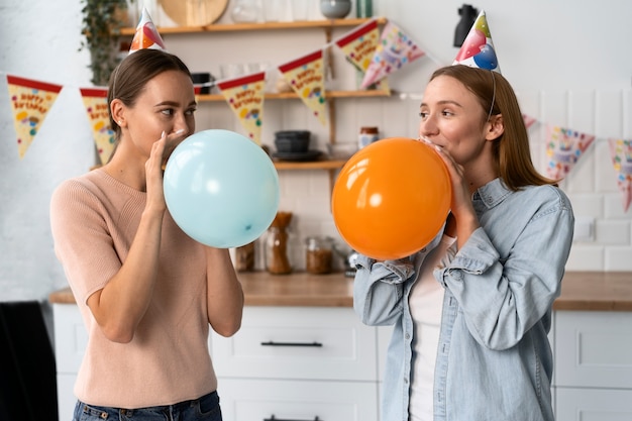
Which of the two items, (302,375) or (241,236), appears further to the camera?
(302,375)

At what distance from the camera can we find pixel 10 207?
3.19 metres

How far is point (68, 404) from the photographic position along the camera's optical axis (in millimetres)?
2734

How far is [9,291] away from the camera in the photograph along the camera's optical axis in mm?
3197

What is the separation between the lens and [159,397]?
141cm

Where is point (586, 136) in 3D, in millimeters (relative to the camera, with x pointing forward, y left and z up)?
(2979, -1101, 301)

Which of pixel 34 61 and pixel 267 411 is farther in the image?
pixel 34 61

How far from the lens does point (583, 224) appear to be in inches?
119

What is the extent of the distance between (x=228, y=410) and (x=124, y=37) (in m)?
1.67

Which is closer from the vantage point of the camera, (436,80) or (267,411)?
(436,80)

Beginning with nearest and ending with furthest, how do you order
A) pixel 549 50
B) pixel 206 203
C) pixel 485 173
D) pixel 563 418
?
pixel 206 203 < pixel 485 173 < pixel 563 418 < pixel 549 50

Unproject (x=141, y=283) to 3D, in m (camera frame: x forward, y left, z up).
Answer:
(1.33, 0.32, -0.13)

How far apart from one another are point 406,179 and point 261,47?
2033 mm

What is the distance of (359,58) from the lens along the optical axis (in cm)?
300

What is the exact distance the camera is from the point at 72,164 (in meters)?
3.17

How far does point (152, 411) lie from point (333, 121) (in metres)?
1.95

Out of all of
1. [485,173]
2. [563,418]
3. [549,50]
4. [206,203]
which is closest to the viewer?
[206,203]

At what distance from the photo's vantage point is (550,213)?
4.51 ft

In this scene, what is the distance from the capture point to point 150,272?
1.34 m

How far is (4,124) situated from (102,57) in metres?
0.51

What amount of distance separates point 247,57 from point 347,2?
504mm

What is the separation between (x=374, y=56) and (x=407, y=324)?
1738 mm

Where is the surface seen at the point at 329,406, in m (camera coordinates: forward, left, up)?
(2.62, -0.05, -0.70)
